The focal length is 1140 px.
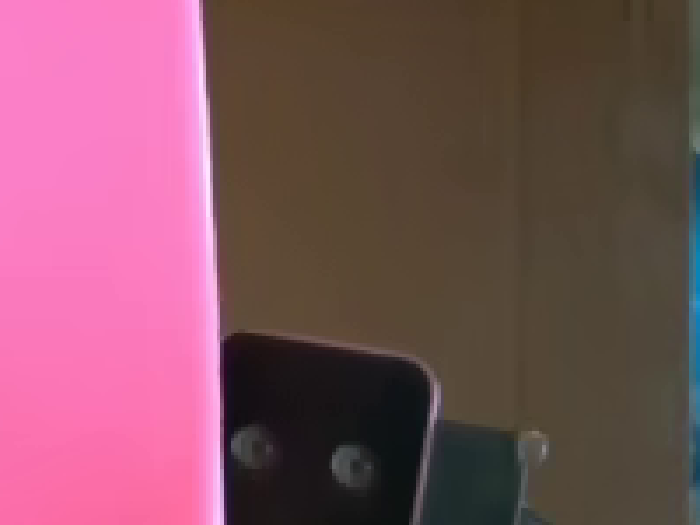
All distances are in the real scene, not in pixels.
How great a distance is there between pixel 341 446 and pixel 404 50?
0.762 meters

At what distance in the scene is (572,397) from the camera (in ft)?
3.150

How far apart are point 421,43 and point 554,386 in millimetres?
301

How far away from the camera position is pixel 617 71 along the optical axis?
3.185 ft

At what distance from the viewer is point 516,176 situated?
951 mm

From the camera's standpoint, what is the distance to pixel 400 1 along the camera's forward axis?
933 mm

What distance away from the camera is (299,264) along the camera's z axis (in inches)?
35.63

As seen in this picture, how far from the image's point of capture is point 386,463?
0.653ft

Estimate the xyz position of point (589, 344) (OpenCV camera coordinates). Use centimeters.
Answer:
(19.4, 6.8, 96.4)

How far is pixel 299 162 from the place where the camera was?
90.9cm

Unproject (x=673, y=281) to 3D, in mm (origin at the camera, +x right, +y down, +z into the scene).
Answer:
(266, 16, 983)

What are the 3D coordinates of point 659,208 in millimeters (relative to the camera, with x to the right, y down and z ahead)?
(254, -45, 980)

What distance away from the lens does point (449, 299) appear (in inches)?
36.80

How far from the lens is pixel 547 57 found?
959 mm

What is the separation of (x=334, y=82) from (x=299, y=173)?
0.079 meters
